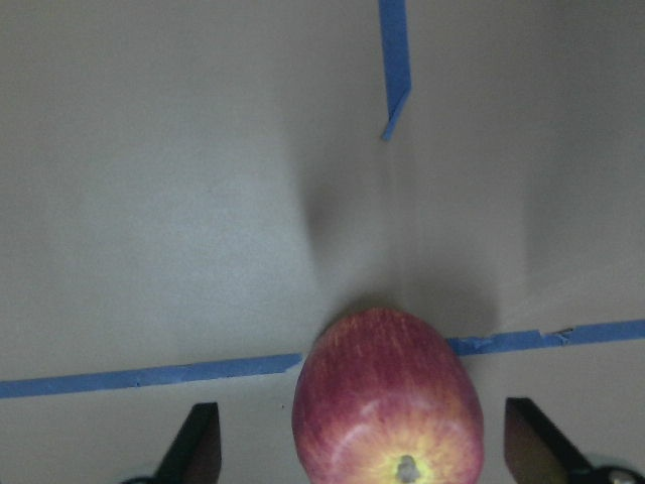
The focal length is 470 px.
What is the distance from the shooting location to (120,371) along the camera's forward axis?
0.229 metres

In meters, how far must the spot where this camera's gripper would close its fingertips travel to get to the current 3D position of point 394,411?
0.015

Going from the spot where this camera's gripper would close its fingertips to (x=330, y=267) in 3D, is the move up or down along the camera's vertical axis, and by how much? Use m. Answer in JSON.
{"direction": "up", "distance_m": 0.046}

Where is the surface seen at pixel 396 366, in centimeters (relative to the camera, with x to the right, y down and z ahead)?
(2.7, 4.7, 17.6)

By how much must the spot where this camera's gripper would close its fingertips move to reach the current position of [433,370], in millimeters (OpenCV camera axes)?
(29, -9, 16)

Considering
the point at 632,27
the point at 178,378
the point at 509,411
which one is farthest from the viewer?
the point at 178,378

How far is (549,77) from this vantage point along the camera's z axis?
0.179m

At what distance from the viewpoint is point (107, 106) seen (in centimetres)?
19.1

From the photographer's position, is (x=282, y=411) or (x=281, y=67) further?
(x=282, y=411)

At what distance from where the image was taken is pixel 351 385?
0.174 metres

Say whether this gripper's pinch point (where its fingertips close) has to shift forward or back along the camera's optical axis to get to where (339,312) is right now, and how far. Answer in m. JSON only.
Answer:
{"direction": "forward", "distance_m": 0.054}

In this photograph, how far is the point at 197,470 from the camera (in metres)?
0.121

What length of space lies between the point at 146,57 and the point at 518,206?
0.162 m

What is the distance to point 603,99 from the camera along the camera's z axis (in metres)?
0.181

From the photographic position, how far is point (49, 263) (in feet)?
0.700

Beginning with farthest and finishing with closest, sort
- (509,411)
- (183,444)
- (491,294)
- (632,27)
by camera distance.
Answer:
(491,294), (632,27), (509,411), (183,444)

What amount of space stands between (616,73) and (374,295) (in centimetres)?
13.0

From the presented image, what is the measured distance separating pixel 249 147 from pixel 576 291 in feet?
0.507

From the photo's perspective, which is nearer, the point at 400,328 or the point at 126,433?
the point at 400,328

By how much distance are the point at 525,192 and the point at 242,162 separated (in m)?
0.118

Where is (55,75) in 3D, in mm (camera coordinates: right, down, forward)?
(-108, -67, 188)

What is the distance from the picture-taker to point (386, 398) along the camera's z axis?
0.169 meters

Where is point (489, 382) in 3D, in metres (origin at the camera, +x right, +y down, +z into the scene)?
(0.078, 0.067, 0.222)

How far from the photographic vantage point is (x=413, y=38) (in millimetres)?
178

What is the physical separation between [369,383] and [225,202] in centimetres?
9.5

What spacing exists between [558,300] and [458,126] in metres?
0.090

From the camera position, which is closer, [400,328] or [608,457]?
[400,328]
